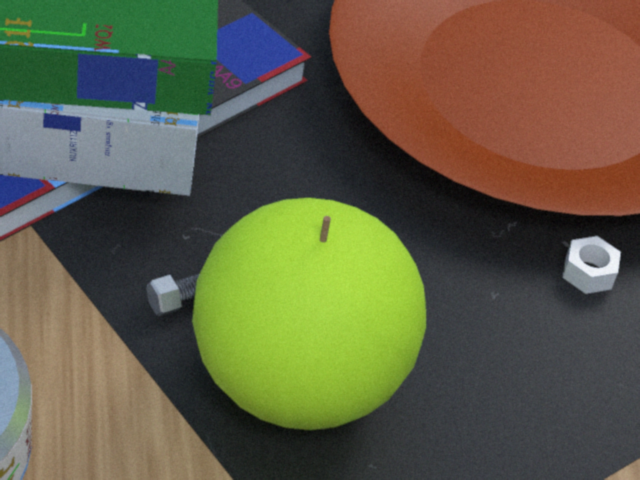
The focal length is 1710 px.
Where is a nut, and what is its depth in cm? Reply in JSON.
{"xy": [593, 255], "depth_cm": 66.9}
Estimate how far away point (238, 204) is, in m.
0.669
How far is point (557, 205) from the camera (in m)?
0.663
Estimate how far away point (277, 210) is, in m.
0.574
